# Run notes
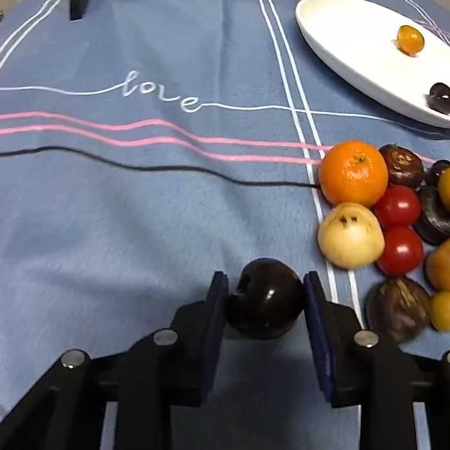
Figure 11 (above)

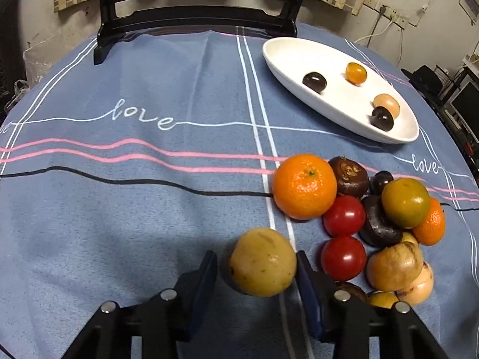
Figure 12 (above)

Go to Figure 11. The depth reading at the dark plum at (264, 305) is 10.3 cm.
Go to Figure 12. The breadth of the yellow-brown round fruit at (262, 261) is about 3.6 cm.
